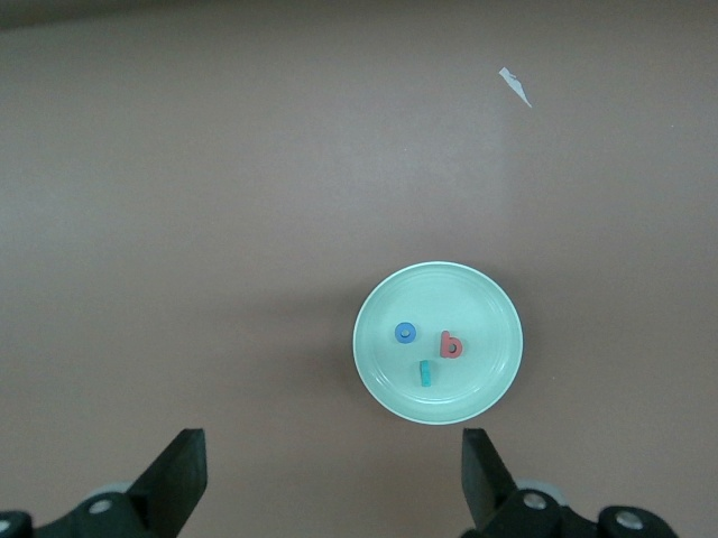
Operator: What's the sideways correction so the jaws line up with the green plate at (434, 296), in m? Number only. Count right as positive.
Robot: 0.096
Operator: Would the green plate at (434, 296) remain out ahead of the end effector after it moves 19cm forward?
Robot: yep
